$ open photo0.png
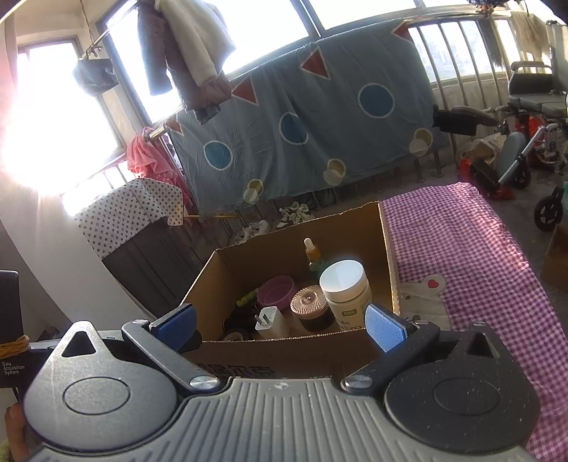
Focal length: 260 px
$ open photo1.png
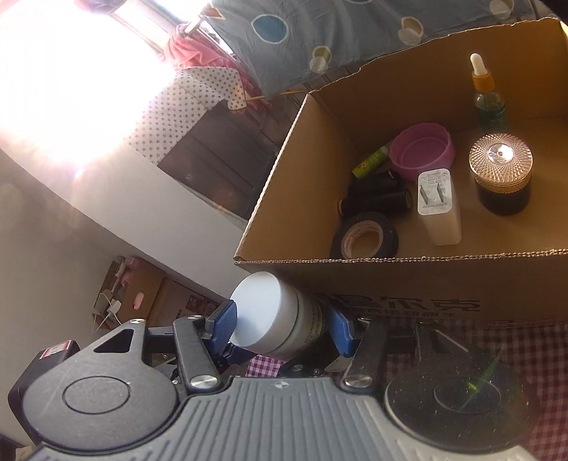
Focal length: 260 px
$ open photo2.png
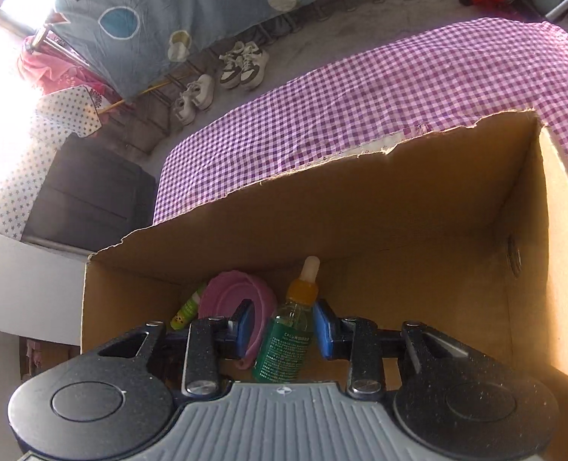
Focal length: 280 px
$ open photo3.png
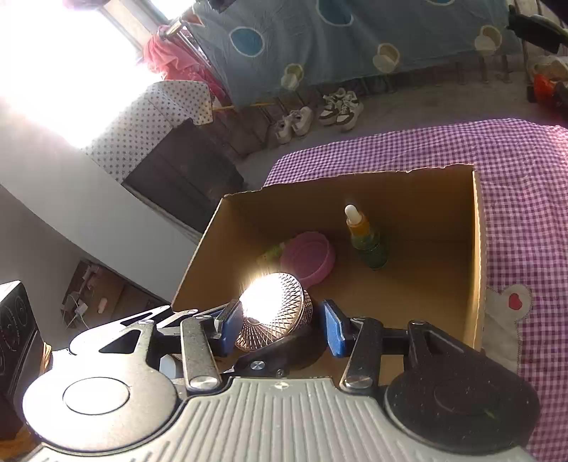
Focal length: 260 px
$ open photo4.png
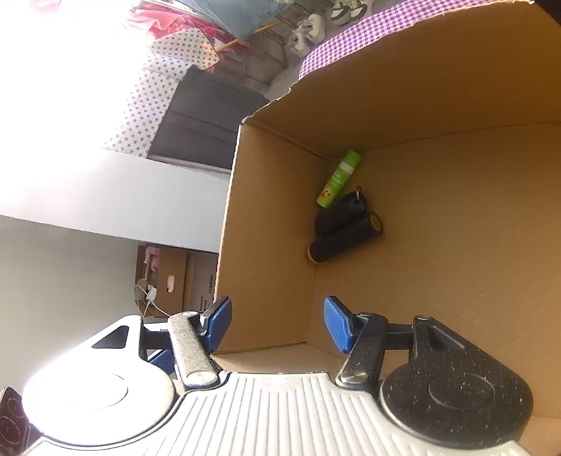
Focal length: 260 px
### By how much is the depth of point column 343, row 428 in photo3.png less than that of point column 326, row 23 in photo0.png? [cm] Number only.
116.7

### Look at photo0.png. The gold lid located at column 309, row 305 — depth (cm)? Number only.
33.6

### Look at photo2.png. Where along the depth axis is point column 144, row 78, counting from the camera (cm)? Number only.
118.5

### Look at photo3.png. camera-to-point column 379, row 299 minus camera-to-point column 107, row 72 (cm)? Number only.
-90.6

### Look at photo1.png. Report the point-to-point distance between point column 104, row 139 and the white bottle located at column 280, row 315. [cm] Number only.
85.3

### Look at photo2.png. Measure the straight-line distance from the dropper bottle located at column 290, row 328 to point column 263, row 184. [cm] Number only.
6.9

